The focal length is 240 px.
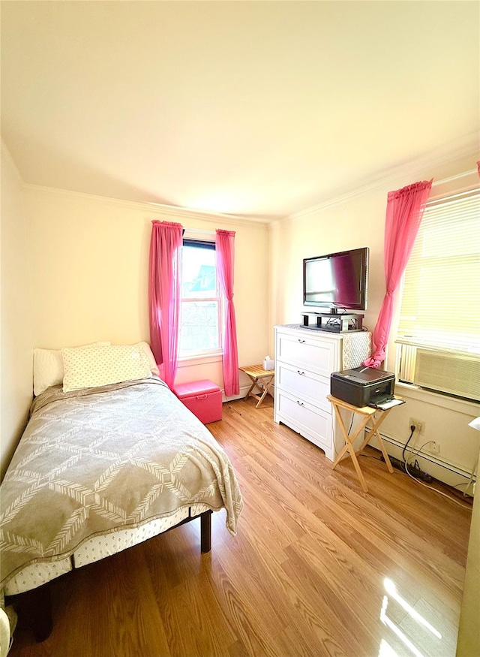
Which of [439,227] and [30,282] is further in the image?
[30,282]

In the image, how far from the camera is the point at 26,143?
1.59 m

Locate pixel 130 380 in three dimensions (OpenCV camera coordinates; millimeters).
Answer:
(-1038, 492, 2322)

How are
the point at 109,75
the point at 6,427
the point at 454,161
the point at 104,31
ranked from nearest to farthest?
the point at 104,31, the point at 109,75, the point at 6,427, the point at 454,161

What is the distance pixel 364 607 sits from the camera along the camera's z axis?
3.73ft

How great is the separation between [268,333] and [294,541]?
8.31ft

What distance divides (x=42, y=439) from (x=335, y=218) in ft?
10.00

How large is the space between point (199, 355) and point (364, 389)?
6.54 feet

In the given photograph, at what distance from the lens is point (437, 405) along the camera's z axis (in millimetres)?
1894

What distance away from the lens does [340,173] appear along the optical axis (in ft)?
6.76

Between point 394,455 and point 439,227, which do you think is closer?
point 439,227

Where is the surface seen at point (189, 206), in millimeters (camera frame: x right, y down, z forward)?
(-579, -1390, 2791)

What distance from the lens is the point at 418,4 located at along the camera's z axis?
2.80 feet

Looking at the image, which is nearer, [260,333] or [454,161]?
[454,161]

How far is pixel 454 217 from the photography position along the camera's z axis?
5.80 ft

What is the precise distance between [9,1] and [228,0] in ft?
2.41

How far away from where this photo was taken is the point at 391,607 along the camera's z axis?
114cm

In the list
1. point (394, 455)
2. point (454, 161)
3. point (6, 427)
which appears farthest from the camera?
point (394, 455)

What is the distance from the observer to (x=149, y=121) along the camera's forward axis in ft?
4.57

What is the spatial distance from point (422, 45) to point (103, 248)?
2681mm

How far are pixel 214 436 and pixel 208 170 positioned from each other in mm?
2466

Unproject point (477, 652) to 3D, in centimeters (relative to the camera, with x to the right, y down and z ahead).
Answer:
(82, 112, 84)

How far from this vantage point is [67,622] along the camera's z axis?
1.08 metres
